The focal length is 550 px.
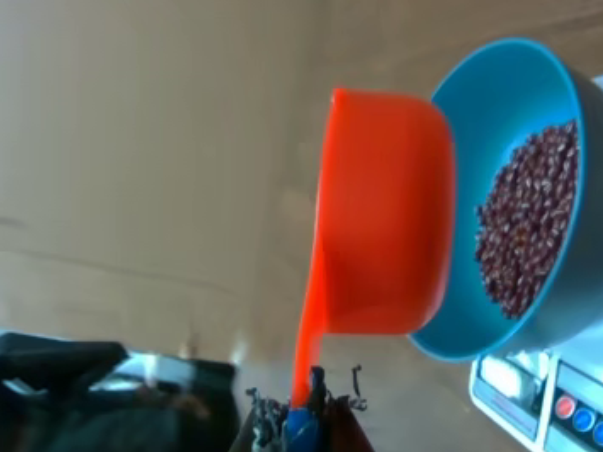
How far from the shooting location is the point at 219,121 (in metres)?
1.025

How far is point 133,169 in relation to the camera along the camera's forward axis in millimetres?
1012

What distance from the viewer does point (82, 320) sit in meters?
1.066

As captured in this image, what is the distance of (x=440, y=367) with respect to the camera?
0.451 metres

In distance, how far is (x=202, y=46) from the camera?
98.1 centimetres

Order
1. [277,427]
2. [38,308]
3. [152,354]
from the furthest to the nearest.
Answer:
[152,354], [38,308], [277,427]

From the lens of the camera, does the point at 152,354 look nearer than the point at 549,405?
No

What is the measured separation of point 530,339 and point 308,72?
86.7cm

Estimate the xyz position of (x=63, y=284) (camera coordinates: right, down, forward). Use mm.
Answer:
(-443, 110, 1041)

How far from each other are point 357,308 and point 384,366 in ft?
1.464

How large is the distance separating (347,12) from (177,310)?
25.08 inches

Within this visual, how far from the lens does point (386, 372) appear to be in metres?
0.536

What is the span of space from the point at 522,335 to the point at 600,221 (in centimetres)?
5.7

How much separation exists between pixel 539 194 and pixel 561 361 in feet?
0.312

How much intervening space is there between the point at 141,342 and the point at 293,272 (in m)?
0.402

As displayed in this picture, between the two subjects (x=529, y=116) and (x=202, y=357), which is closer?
(x=529, y=116)

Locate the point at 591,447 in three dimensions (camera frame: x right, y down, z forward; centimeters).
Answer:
(15.1, 11.5, 28.0)

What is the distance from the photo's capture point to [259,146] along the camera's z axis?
1.053m

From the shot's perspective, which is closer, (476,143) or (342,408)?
(342,408)

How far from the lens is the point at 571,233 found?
0.208 metres

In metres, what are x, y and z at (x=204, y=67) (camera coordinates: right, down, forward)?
(-0.172, -0.284, 0.993)

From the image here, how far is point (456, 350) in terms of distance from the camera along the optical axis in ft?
0.927

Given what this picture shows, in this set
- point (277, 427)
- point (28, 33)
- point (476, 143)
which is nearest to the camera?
point (277, 427)
